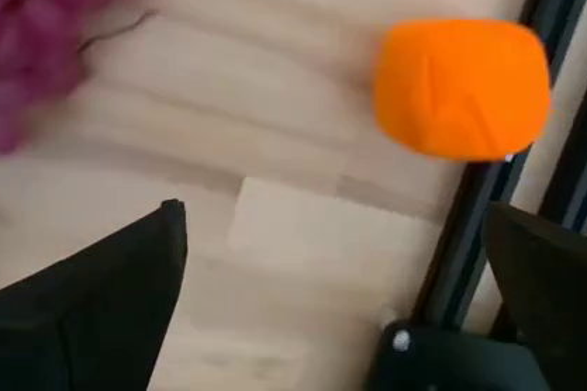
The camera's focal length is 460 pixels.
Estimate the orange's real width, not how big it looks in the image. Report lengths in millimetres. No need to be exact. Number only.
72
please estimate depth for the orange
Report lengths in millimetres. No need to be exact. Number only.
174
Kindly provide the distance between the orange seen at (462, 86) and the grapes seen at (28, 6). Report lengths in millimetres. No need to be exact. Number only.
161
